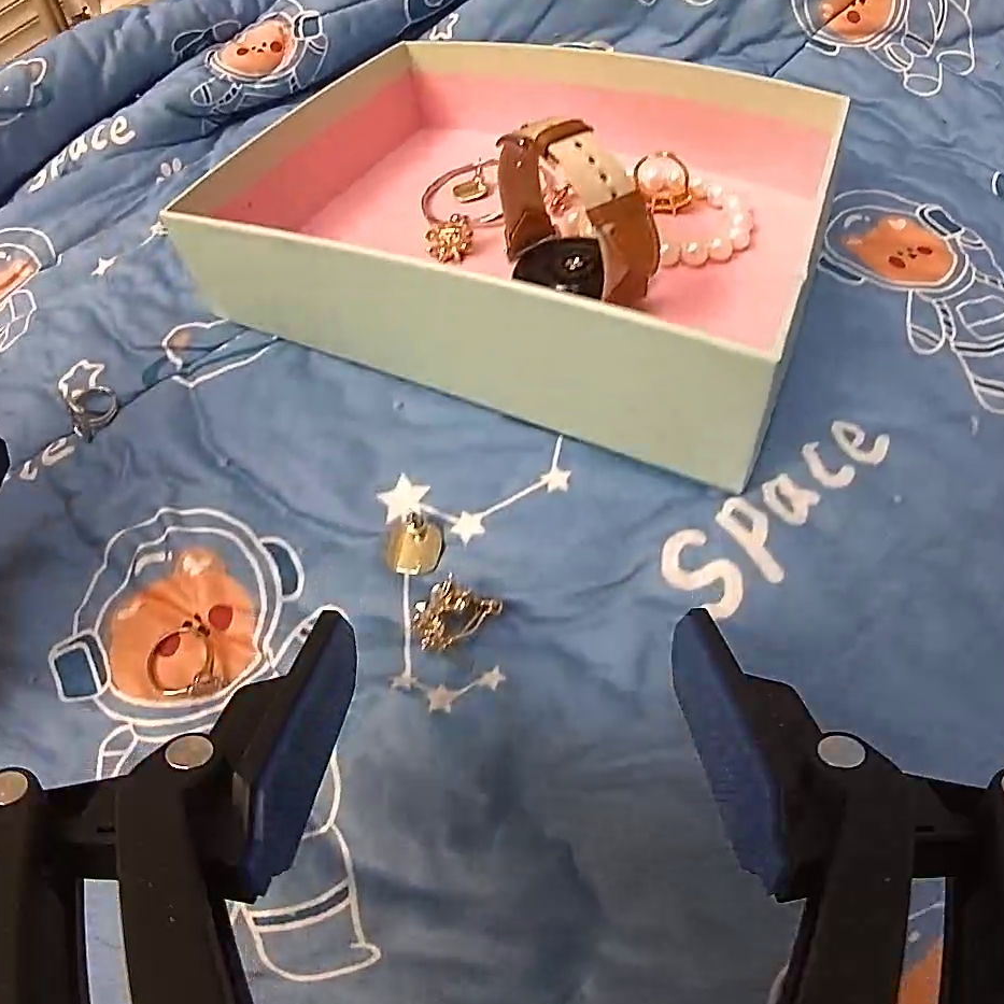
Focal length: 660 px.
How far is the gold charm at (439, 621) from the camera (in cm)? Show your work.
Real size ≈ 1.6 cm
Edges: (418, 639), (473, 593)
Size in pixels = √((473 - 418)² + (639 - 593)²) = 72 px
Depth = focal length × real size / size in pixels = 660 × 1.6 / 72 = 14.7 cm
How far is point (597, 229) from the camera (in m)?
0.17
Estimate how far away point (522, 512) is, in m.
0.16
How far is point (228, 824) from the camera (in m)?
0.07
